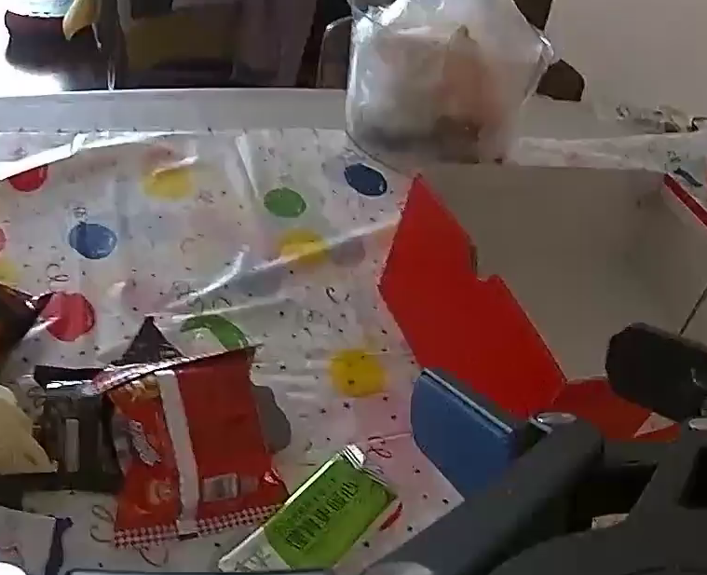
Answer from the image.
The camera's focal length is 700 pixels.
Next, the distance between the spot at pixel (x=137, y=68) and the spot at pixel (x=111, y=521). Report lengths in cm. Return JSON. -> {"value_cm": 200.4}
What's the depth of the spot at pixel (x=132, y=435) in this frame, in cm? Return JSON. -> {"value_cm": 34.8}
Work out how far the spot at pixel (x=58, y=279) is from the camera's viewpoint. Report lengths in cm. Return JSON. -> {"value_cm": 48.1}
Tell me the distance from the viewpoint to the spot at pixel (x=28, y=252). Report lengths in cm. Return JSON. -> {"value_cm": 49.3}
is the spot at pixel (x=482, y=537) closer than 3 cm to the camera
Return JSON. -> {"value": false}
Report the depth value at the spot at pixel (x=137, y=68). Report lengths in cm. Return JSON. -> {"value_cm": 208.7}
